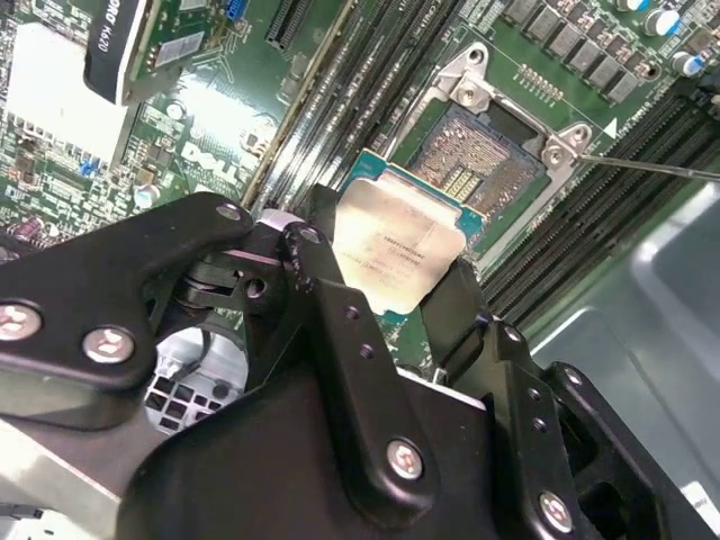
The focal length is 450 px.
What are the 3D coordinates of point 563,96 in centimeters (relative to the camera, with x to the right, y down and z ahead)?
(8.3, -7.0, 17.9)

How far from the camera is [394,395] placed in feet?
0.235

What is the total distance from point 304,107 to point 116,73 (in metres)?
0.082

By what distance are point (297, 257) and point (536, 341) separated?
0.614 ft

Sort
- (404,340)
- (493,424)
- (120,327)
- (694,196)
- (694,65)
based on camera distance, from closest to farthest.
(120,327)
(493,424)
(694,65)
(694,196)
(404,340)

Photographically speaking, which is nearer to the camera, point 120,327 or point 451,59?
point 120,327

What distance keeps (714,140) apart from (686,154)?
10 mm

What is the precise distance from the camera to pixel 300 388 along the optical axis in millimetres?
73

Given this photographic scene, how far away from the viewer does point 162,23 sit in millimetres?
113

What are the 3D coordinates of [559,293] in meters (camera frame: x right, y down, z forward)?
(0.104, 0.013, 0.230)

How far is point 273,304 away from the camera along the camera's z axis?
4.22 inches

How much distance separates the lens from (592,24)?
0.165 meters

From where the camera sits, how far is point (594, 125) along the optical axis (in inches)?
7.29

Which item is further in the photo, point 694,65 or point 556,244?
point 556,244

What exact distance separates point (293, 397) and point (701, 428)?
0.522 ft

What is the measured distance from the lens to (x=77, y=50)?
6.73 inches

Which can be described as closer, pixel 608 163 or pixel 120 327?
pixel 120 327

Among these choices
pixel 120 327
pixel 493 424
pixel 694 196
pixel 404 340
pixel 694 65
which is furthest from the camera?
pixel 404 340

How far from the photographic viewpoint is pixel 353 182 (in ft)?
0.432

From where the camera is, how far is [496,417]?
88 mm

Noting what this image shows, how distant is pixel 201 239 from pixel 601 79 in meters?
0.162

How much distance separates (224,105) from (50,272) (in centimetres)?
14.0

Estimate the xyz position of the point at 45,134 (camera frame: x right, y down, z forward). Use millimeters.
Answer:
(-139, -59, 196)
